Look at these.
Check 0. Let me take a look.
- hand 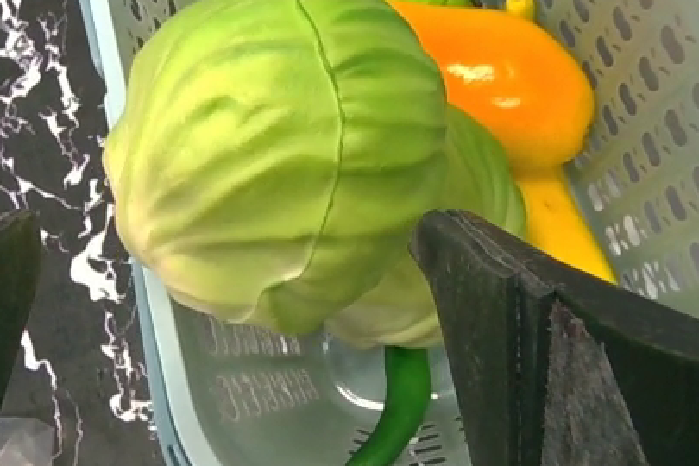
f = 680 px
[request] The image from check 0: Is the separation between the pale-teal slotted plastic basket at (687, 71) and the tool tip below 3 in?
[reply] nope
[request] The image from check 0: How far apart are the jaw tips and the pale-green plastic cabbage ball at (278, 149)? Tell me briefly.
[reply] Roughly 0.7 in.
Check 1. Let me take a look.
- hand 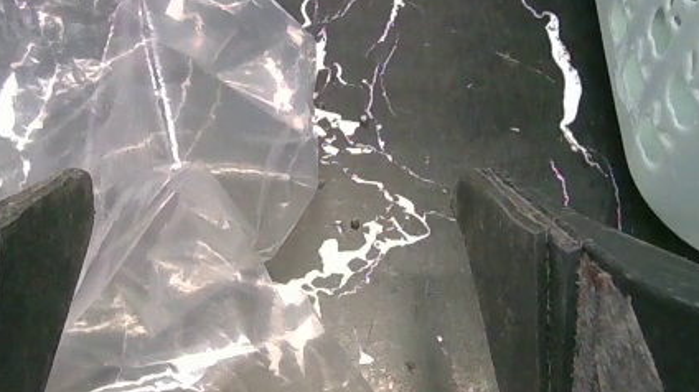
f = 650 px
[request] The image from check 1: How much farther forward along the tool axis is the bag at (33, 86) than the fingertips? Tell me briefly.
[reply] Estimated 2.8 in.
